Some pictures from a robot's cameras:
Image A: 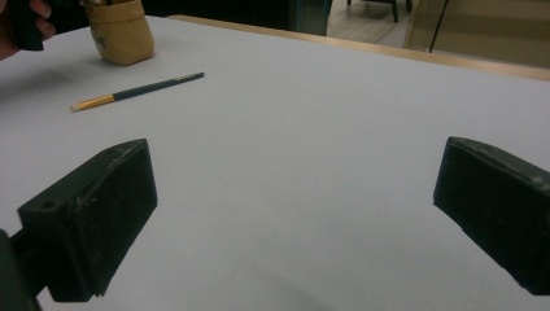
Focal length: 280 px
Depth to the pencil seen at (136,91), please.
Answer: It's about 32 centimeters away.
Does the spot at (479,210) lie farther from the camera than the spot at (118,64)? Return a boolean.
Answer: false
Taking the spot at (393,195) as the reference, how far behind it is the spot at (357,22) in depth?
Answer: Around 291 centimeters, I think.
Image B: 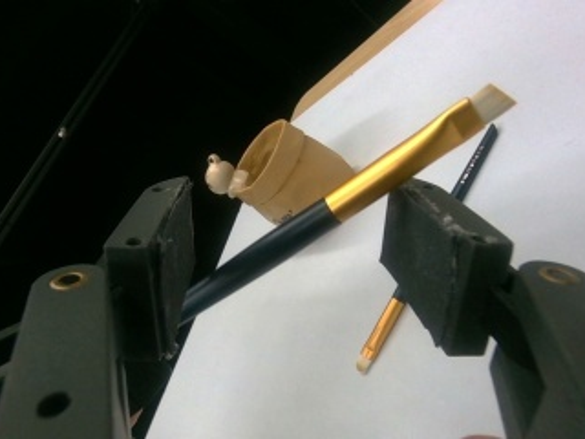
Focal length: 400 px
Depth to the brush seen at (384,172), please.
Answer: 8 centimeters or so.
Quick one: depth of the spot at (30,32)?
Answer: About 100 centimeters from the camera.
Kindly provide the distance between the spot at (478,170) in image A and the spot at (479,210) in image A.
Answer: They're about 1 centimeter apart.
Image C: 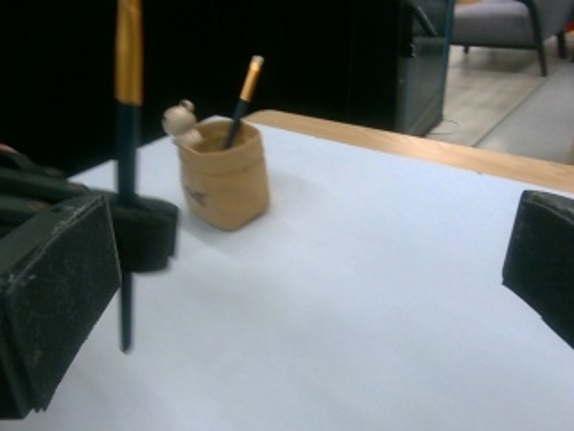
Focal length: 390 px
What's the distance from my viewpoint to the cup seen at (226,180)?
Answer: 32 centimeters from the camera.
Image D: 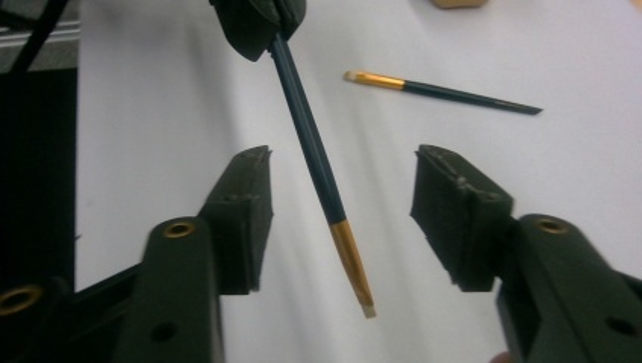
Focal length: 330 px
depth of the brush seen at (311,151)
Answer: Close to 12 centimeters.
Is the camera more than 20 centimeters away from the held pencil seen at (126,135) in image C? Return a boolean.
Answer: false
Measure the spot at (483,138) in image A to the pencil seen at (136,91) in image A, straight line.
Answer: The distance is about 35 centimeters.
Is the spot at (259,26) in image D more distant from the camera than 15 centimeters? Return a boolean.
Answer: false
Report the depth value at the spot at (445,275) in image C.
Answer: Maybe 28 centimeters.
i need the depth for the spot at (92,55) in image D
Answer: Looks like 24 centimeters.
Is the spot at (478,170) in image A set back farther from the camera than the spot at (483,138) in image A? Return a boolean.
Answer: false
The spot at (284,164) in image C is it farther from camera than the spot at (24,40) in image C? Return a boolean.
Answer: false
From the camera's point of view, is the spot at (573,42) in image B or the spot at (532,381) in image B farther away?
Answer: The spot at (573,42) in image B is more distant.
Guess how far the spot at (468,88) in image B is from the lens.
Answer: Around 26 centimeters.
